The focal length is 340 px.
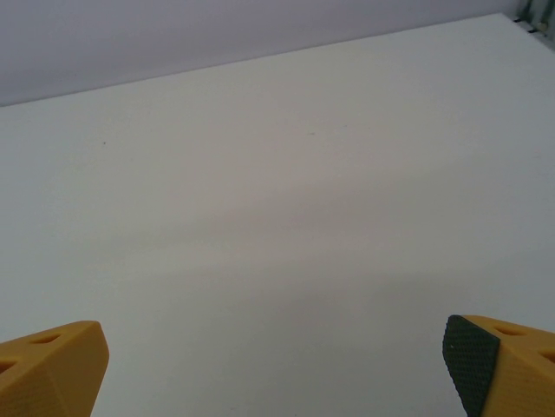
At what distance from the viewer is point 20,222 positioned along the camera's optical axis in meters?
0.24

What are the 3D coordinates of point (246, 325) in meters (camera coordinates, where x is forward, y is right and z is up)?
(0.170, -0.016, -0.059)

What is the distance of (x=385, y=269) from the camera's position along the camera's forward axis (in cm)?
18.2

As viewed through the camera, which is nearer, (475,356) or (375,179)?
(475,356)

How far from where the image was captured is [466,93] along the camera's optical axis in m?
0.28

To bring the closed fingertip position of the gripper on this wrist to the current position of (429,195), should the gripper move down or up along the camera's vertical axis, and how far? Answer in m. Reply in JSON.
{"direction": "up", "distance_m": 0.044}

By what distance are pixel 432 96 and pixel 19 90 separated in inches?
19.49

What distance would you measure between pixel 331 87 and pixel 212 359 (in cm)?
25.3

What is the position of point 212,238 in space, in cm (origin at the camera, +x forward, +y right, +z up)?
(21.1, -4.2, -1.9)

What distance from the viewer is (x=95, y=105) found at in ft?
1.16

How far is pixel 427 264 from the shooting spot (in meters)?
0.18

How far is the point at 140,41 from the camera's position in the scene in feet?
1.32

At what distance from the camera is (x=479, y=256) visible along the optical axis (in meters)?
0.18

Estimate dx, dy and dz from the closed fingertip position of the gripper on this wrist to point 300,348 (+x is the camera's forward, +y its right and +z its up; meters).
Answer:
(0.065, 0.009, -0.030)

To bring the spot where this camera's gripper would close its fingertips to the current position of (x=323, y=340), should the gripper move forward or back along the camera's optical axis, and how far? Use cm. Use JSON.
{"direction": "forward", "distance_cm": 6.7}

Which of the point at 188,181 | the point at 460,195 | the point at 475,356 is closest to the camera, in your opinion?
the point at 475,356

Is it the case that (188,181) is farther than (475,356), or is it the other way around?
(188,181)

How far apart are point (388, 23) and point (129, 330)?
1.404 feet

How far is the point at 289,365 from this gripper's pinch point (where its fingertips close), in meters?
0.07

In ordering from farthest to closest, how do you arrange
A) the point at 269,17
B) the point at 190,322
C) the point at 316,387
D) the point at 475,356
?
the point at 269,17
the point at 190,322
the point at 316,387
the point at 475,356

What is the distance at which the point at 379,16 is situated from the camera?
404mm

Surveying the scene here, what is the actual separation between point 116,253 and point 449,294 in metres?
0.20

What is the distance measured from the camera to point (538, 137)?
23.6cm

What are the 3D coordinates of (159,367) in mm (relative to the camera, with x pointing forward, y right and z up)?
(162, -58, -76)

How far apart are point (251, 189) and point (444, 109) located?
0.555 ft

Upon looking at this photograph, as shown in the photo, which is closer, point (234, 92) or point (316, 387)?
point (316, 387)

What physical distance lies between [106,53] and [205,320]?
384 millimetres
